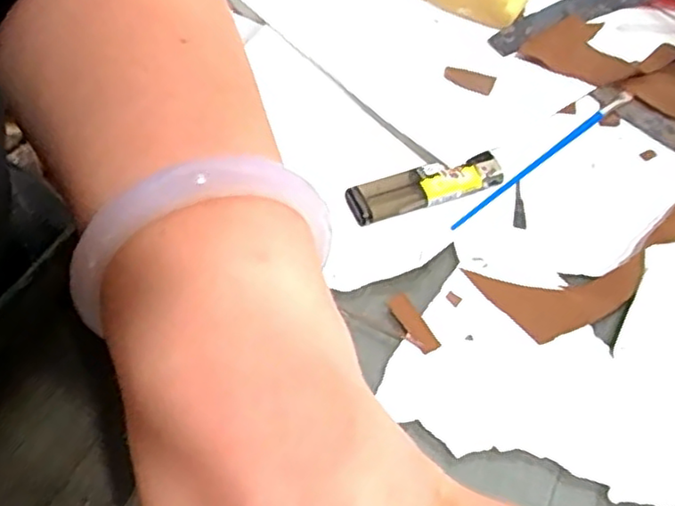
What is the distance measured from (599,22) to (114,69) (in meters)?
0.329

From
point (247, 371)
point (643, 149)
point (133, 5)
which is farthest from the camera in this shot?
point (643, 149)

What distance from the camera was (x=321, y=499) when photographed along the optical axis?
17.0 cm

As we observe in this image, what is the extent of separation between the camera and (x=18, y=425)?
0.867ft

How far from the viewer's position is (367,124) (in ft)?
1.258

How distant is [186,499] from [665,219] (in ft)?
0.905

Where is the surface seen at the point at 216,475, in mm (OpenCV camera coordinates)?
(-30, 55, 165)

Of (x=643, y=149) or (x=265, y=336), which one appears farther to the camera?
(x=643, y=149)

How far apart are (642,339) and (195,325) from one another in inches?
8.33

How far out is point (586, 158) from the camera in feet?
1.195

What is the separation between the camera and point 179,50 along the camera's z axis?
0.230 meters

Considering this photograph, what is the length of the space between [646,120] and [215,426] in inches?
12.63

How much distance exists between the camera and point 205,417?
0.167 m

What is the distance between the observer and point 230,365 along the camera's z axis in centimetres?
17.0

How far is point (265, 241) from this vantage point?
0.613ft

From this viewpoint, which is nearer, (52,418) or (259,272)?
(259,272)

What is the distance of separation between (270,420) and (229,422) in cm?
1.0

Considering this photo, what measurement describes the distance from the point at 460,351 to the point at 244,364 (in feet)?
0.483

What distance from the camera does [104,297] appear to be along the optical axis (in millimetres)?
190

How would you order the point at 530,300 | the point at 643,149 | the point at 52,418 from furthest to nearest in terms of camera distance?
1. the point at 643,149
2. the point at 530,300
3. the point at 52,418

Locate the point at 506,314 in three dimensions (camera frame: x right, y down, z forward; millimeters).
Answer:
(77, 28, 304)

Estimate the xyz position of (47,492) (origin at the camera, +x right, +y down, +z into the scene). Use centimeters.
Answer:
(-11.1, 9.1, 25.5)

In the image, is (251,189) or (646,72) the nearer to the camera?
(251,189)
